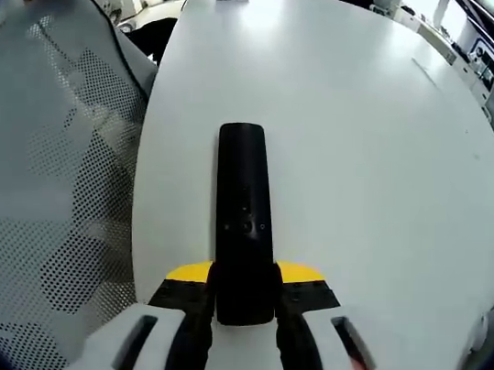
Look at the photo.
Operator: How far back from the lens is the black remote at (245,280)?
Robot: 10.7 cm
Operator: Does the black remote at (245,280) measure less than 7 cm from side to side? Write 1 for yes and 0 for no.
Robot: 1
